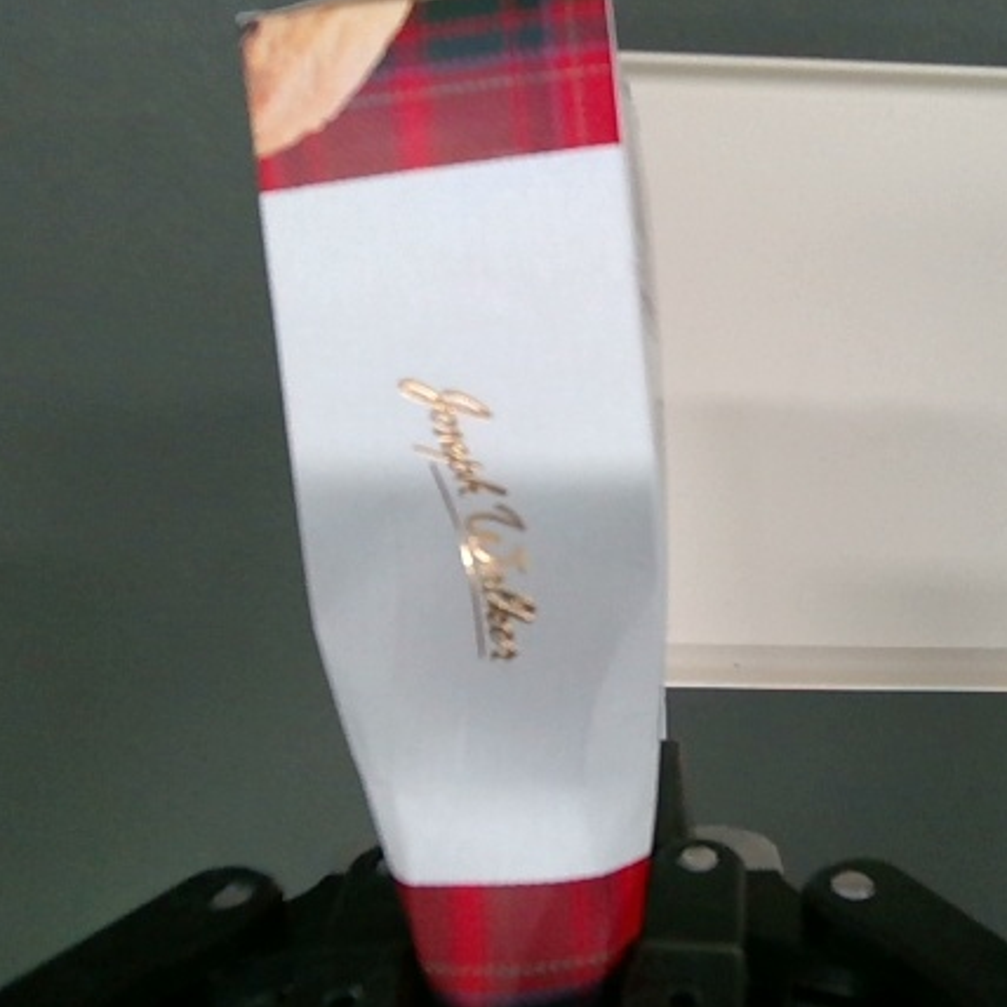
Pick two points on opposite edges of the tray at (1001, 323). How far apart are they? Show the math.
Real size ≈ 27.4 cm
Opposite edges: (981, 688), (996, 71)
Size in the image = sqrt((996 - 981)^2 + (688 - 71)^2) = 617 px
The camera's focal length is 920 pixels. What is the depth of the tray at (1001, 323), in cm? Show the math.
Distance from the camera = focal length * real size / size in the image = 920 * 27.4 / 617 = 40.9 cm
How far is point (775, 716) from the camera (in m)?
0.435
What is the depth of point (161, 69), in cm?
36.6
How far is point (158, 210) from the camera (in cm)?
37.7
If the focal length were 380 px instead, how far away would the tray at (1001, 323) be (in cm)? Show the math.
Distance from the camera = focal length * real size / size in the image = 380 * 27.4 / 617 = 16.9 cm
